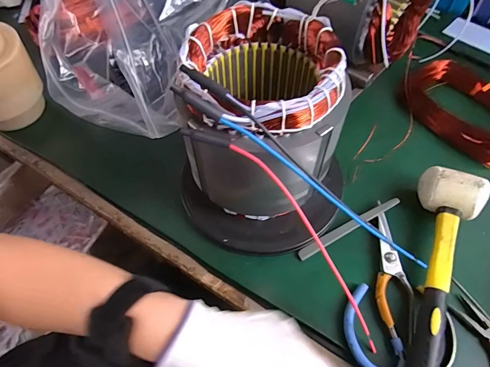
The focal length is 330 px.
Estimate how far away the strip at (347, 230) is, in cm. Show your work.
Edge pixels: (299, 259), (399, 203)
Real span ≈ 13.1 cm
Apparent span = √((399 - 299)² + (259 - 203)²) = 115 px
Distance = focal length × real span / apparent span = 330 × 13.1 / 115 = 37.6 cm
